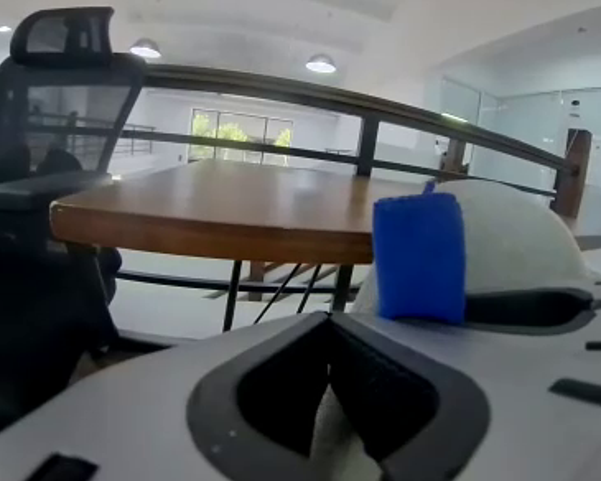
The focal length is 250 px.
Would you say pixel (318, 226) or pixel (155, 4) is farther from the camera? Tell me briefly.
Probably pixel (155, 4).
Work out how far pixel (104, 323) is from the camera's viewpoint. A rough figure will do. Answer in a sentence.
Its depth is about 431 millimeters.
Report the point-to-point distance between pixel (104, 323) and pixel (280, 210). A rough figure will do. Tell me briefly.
Just about 468 millimeters.
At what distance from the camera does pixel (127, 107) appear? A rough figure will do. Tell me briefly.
Approximately 501 millimeters.
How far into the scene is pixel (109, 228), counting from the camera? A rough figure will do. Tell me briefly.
Estimated at 157 millimeters.
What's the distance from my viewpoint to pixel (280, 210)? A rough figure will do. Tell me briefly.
Roughly 224 millimeters from the viewpoint.
